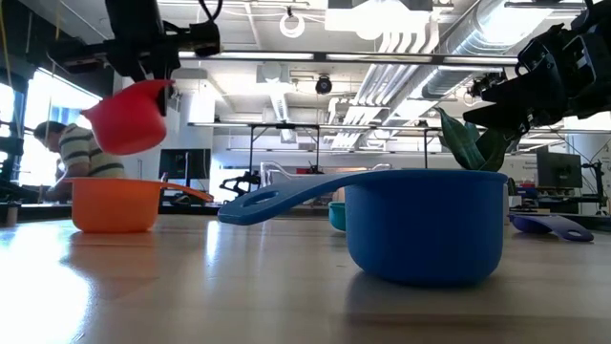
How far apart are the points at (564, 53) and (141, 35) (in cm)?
48.5
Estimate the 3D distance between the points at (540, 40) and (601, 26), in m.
0.071
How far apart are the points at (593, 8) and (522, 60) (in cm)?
8.8
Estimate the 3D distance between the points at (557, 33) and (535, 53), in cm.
3.5
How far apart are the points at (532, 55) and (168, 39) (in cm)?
46.4
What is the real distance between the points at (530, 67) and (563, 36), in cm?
5.9
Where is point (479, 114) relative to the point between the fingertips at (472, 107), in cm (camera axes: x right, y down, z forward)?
2.5, 0.4, 2.7
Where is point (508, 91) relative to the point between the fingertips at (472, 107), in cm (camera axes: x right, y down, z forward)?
2.0, -1.0, -4.2
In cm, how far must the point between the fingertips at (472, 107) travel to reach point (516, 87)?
5.4
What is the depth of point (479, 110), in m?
0.432
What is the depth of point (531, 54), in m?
0.410
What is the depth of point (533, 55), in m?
0.408
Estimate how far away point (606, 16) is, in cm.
37.6
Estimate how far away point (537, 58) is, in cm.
40.5
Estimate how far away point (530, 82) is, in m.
0.357
